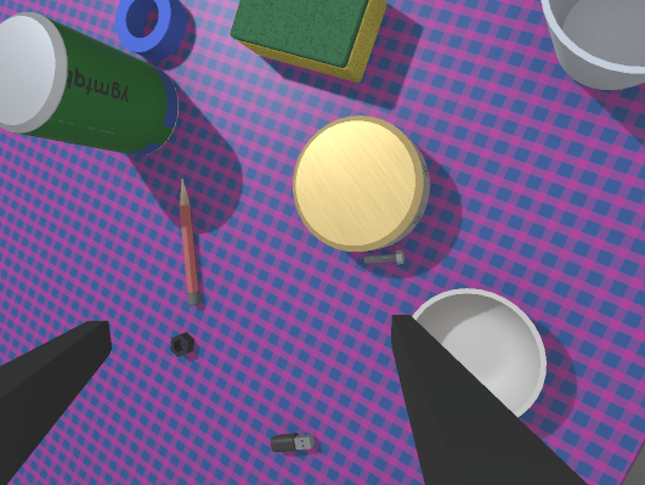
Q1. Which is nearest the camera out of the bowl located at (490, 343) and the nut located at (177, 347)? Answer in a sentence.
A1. Looking at the bowl located at (490, 343) and the nut located at (177, 347), what sits nearer the lens is the bowl.

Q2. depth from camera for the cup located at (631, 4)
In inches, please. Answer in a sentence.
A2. The distance from the camera to the cup located at (631, 4) is 10.1 in.

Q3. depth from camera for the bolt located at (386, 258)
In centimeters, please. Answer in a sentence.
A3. From the viewpoint of this photo, the bolt located at (386, 258) is 31.1 cm away.

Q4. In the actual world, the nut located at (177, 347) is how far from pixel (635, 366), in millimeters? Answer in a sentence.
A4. The straight-line distance between the nut located at (177, 347) and pixel (635, 366) is 313 mm.

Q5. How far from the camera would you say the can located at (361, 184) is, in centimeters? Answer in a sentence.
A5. The camera is separated from the can located at (361, 184) by 28.6 cm.

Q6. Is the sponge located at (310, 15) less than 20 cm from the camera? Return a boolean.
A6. false

